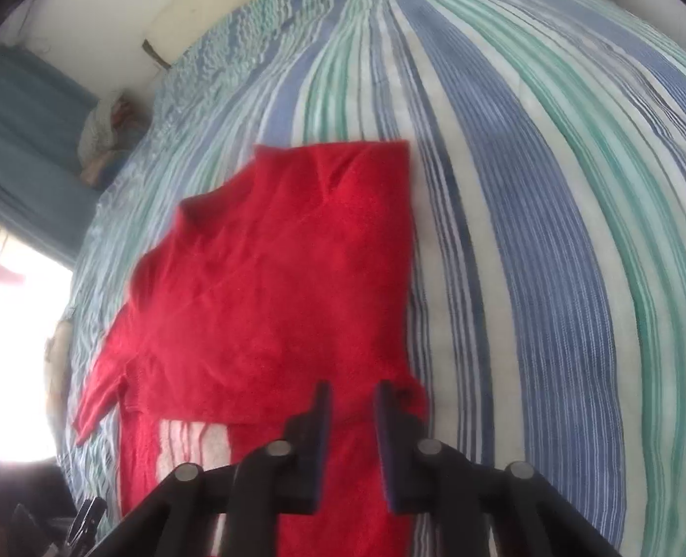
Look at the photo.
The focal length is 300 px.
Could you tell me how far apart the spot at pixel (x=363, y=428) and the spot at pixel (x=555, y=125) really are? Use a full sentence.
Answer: Going straight from the spot at pixel (x=363, y=428) to the spot at pixel (x=555, y=125) covers 0.215 m.
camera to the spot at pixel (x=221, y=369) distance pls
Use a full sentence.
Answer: The estimated depth of the spot at pixel (x=221, y=369) from the camera is 0.197 m.
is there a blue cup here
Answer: nope
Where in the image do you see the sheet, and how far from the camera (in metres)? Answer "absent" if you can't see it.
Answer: (x=569, y=219), 0.124 m
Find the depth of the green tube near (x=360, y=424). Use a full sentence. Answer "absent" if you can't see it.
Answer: absent
